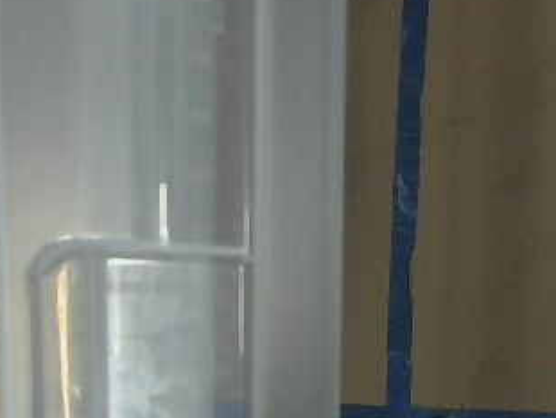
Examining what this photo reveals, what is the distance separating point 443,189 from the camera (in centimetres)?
31.9

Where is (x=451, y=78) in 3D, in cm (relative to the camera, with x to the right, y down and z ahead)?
(6.6, -5.0, 31.4)

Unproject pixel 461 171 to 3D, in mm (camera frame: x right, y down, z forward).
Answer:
(71, -15, 317)

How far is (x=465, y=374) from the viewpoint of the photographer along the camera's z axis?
0.325 meters

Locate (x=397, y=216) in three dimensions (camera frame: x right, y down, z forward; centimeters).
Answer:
(4.6, 0.3, 32.2)

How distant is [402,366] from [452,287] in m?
0.038

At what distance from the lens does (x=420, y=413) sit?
329 mm

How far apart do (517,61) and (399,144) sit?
55 mm

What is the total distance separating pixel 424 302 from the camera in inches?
12.76

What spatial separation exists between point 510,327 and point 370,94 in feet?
0.351

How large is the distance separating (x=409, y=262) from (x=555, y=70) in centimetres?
9.3

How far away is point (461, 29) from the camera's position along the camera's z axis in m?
0.312

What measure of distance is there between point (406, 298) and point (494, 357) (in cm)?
4.2

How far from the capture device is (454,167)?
12.49 inches

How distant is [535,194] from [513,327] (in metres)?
0.053

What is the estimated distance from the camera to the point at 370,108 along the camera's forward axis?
0.320m

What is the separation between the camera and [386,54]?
1.039 ft

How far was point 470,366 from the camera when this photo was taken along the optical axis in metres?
0.324
